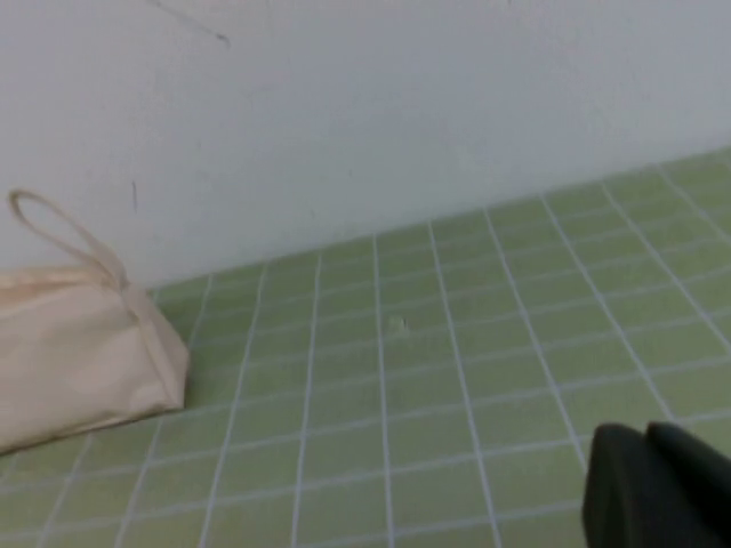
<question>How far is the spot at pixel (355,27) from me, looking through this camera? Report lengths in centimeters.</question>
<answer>Around 50.3 cm.</answer>
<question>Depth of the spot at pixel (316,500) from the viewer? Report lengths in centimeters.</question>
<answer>Around 35.5 cm.</answer>
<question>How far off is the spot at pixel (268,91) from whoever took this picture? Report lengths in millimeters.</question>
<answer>Around 525 mm.</answer>
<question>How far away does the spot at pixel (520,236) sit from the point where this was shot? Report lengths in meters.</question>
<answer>Around 0.539 m.</answer>
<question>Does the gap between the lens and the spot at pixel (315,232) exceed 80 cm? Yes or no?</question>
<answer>No.</answer>
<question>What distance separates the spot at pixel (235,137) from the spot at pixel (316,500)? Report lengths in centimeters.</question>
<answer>Around 30.5 cm.</answer>
